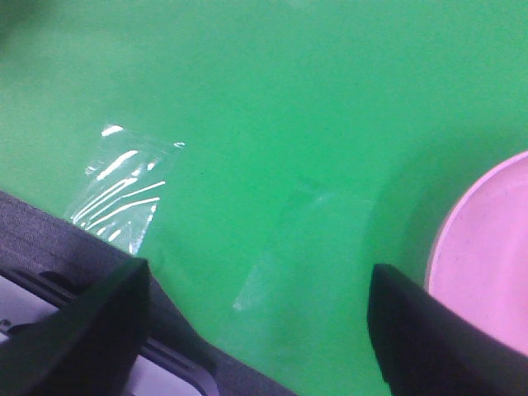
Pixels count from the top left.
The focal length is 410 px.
Prompt: For alignment with the pink plate at pixel (x=486, y=256), is a left correction of the hand required? Yes or no?
Response: no

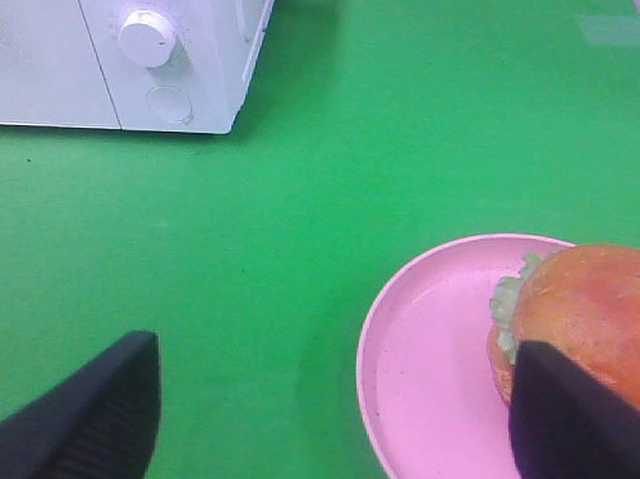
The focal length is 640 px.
Prompt: For alignment with the burger, is a left correction of the hand required? Yes or no?
Response: no

